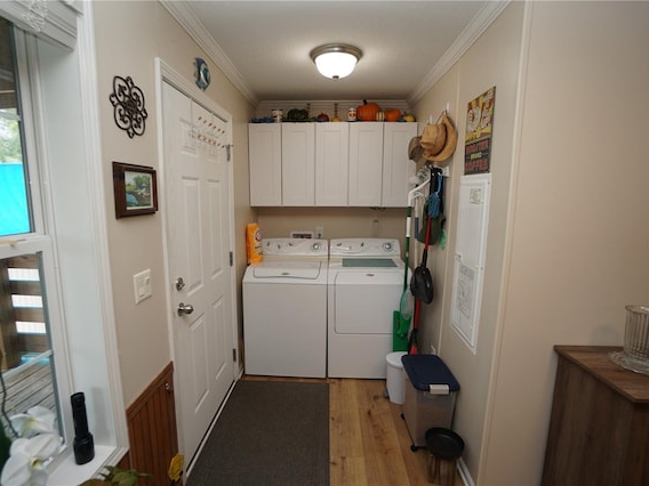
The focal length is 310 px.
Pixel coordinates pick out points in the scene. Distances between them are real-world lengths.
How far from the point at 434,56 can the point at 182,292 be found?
2.09 m

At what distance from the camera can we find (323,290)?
247 centimetres

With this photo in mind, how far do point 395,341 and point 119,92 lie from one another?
2.30 meters

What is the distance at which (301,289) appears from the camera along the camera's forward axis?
248cm

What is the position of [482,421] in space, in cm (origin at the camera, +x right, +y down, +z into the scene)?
(77, 87, 151)

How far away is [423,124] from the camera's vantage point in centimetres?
261

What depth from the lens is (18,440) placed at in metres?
0.68

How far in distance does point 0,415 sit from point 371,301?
6.77 ft

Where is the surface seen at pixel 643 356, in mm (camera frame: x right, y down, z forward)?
(1229, 437, 1203)

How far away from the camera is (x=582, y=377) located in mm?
1280

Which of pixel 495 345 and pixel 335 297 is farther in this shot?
pixel 335 297

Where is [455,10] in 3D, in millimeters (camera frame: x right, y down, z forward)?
(629, -1119, 1499)

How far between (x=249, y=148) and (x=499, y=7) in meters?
2.06

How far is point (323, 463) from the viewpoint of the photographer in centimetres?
180

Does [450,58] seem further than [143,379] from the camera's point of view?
Yes

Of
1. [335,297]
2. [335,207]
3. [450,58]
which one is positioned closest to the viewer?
[450,58]

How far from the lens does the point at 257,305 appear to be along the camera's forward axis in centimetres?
251

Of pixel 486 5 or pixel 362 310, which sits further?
pixel 362 310

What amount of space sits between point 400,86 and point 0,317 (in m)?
2.74

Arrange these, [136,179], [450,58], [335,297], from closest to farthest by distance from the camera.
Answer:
[136,179], [450,58], [335,297]

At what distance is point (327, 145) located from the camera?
2820 mm

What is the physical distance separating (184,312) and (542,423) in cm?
181

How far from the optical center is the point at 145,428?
4.16 feet
